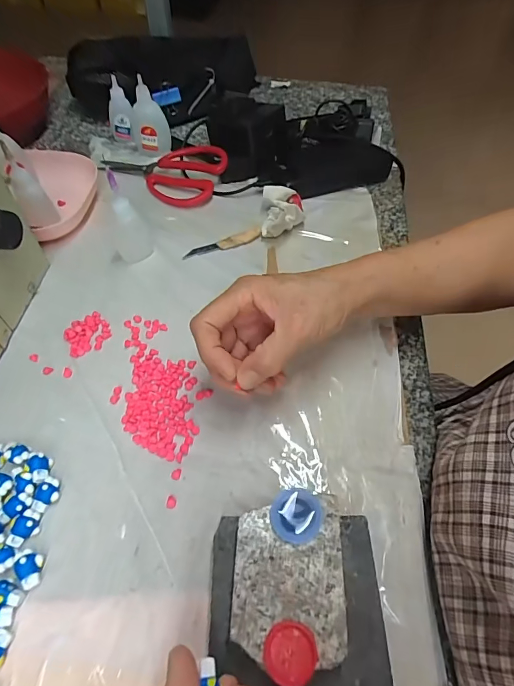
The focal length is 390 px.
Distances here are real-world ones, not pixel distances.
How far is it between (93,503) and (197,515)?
2.81 inches

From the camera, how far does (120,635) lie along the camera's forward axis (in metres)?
0.223

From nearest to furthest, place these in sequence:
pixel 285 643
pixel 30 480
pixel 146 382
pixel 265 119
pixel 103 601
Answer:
pixel 285 643 < pixel 103 601 < pixel 30 480 < pixel 146 382 < pixel 265 119

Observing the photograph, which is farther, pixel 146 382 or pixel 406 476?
pixel 146 382

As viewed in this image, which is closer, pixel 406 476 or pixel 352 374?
pixel 406 476

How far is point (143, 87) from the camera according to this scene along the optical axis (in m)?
0.453

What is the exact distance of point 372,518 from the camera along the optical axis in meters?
0.266

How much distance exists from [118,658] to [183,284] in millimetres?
283

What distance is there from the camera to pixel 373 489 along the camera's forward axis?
0.277 m

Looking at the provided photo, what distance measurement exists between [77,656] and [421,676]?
195mm

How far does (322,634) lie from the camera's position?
20.0cm

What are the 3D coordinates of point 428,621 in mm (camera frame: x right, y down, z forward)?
(104, 169, 235)

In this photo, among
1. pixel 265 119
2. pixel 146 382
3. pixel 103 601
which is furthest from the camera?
pixel 265 119

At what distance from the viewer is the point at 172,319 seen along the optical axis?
13.81 inches

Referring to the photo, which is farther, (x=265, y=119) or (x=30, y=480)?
(x=265, y=119)

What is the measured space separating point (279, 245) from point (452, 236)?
16.5 centimetres

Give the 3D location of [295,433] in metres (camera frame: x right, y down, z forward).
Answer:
(0.030, 0.069, 0.297)

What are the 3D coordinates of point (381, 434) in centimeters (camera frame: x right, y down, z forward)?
(9.6, 7.1, 30.1)

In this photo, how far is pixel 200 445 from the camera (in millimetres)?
290

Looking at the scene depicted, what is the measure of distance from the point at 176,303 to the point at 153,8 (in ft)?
1.773

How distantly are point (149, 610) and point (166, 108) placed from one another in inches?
25.09

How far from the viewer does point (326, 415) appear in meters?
0.307

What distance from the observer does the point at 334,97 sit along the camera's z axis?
0.644 meters
